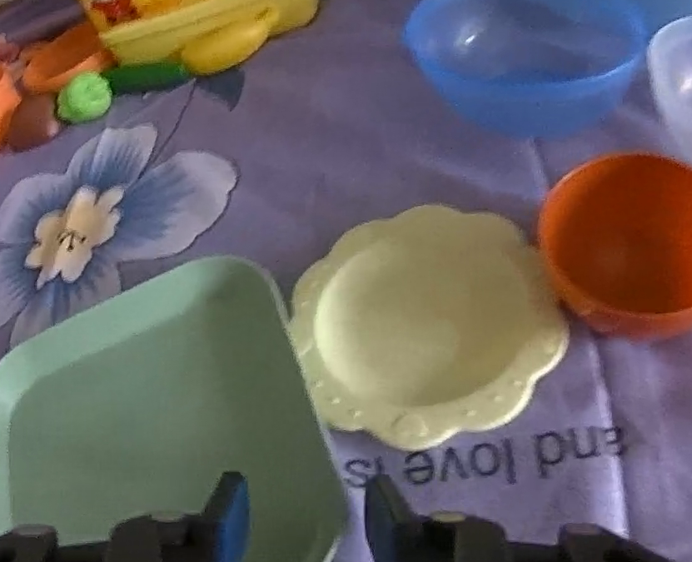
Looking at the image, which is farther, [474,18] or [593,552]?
[474,18]

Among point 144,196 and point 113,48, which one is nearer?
point 144,196

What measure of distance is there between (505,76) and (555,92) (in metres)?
0.072

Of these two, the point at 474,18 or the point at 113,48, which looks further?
the point at 113,48

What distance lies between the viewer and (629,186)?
0.643 ft

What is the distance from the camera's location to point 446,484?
17.7 cm

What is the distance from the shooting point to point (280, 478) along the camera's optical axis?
0.186 metres

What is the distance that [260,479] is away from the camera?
18.8cm

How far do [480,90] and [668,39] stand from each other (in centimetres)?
8.9

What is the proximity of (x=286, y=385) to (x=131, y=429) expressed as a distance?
0.064m

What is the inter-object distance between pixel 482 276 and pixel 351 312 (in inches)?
1.92

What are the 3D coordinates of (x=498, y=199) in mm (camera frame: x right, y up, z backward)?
(61, 33, -241)

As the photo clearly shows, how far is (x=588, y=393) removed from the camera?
182 mm

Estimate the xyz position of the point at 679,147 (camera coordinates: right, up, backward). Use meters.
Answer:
(0.140, 0.058, -0.229)

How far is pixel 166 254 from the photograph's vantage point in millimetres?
272

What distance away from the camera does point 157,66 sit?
371 millimetres

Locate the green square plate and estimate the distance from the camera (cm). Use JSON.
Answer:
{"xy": [150, 390], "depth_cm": 22.6}

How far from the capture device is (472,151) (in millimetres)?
262
